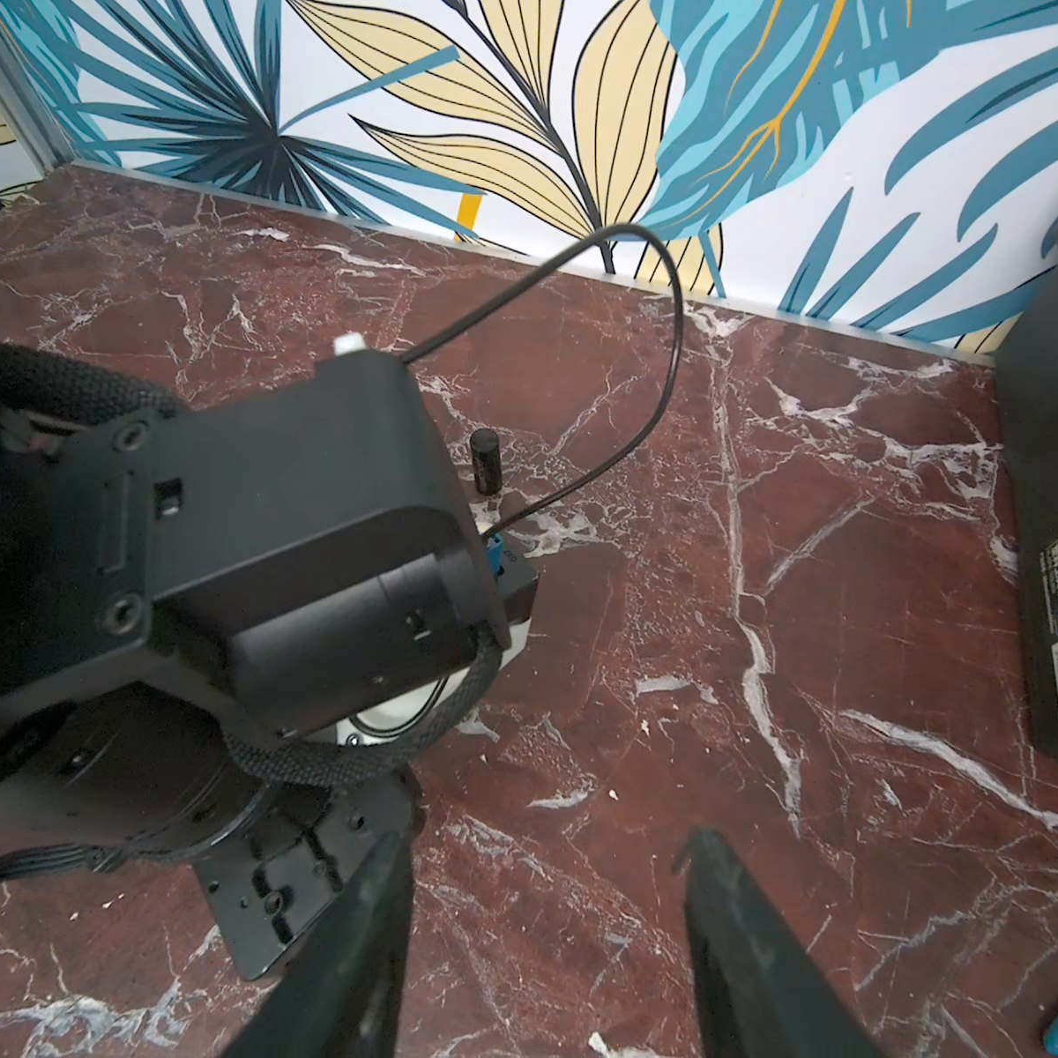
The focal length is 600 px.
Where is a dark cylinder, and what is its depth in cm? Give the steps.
Position in the image: (486, 446)
Endpoints: (481, 428), (492, 494)
Size in the image = √((492 - 481)² + (494 - 428)²) = 67 px
True size ≈ 4.7 cm
Depth = focal length · true size / size in the image = 600 · 4.7 / 67 = 42.1 cm
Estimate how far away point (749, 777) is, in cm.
33.5
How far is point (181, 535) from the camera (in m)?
0.10
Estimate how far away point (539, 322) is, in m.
0.53
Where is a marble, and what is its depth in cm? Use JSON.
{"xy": [768, 681], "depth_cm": 36.5}
